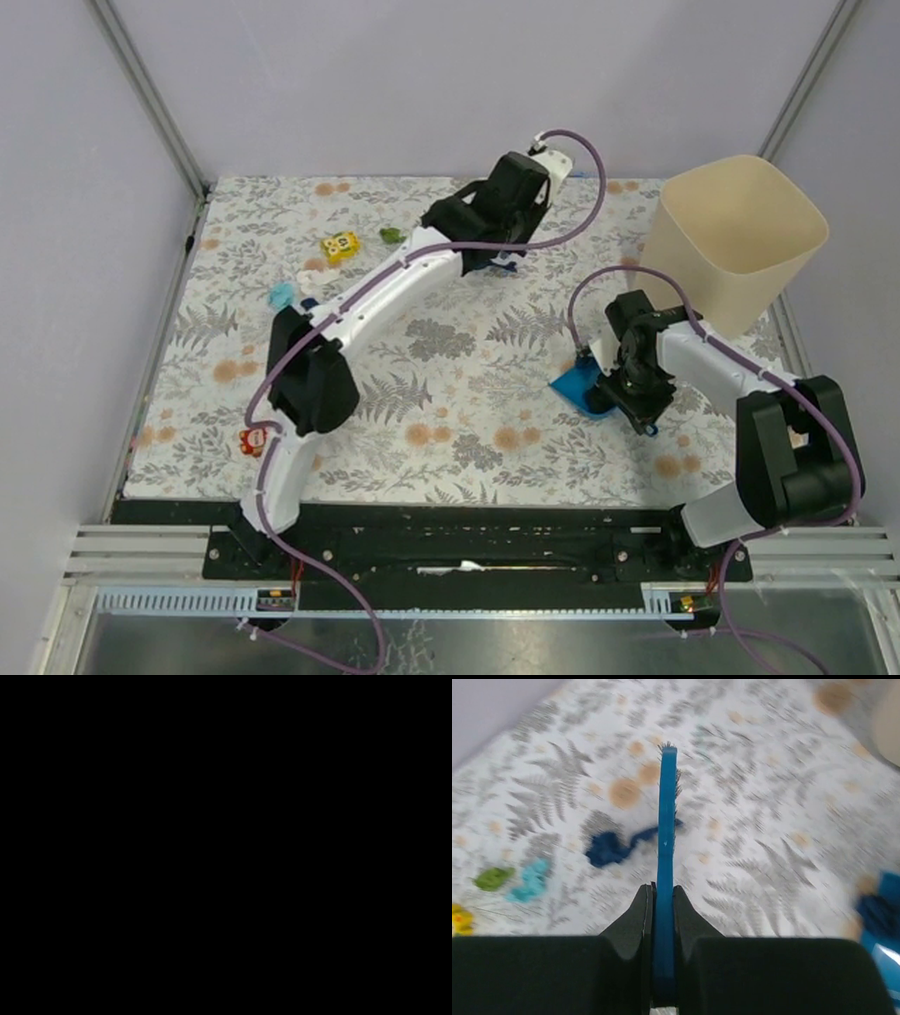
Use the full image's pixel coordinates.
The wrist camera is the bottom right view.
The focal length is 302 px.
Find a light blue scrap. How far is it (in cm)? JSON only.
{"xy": [531, 881], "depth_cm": 37.6}
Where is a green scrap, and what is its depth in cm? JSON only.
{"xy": [494, 878], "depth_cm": 37.8}
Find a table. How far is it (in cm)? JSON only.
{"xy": [763, 855], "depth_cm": 33.8}
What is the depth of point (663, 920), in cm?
10.8
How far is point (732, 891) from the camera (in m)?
0.34
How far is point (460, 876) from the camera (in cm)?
41.9
